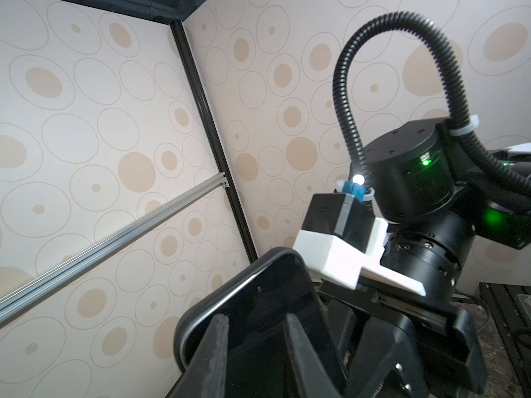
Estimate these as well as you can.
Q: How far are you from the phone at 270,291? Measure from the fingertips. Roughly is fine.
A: I estimate 2 centimeters.
